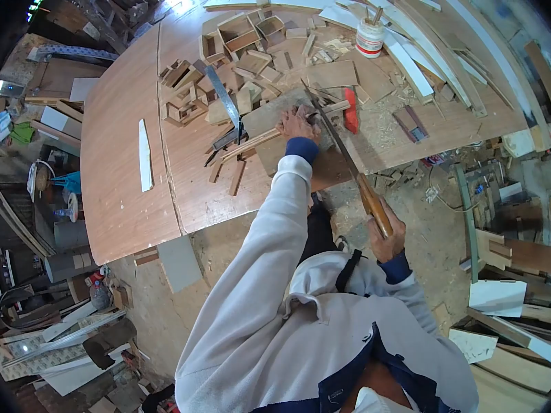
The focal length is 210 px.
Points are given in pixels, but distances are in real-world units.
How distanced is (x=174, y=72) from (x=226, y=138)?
1.123 feet

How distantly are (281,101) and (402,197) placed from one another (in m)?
1.03

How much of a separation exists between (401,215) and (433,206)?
256mm

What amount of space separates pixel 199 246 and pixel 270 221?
134.7 centimetres

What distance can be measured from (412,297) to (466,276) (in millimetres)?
1420

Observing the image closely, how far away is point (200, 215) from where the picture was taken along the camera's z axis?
62.3cm

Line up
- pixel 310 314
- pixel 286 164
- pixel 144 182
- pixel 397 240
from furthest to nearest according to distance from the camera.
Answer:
pixel 144 182 > pixel 286 164 > pixel 397 240 > pixel 310 314

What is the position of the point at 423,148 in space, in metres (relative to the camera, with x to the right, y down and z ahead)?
(0.397, -0.160, 0.453)

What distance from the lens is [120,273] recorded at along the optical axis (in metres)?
1.90

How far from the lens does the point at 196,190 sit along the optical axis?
63.1 cm

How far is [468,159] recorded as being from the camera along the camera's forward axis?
0.99m

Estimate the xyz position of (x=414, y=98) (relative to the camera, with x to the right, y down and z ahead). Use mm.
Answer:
(391, -312, 450)

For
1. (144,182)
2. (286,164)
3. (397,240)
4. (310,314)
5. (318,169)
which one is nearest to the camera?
(310,314)

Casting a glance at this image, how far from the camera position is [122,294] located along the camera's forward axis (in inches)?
70.95

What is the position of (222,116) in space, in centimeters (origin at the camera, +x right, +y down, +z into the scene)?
(-15.4, -26.3, 56.4)

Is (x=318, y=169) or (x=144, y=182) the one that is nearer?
(x=318, y=169)

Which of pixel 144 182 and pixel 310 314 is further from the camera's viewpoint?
pixel 144 182

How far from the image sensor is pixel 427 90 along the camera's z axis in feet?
1.35

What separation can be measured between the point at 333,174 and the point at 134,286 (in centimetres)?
233.0

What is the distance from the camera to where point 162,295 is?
168.8 centimetres

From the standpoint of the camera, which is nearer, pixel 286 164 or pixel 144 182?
pixel 286 164

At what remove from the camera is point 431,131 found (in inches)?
17.44

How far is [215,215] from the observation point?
613mm
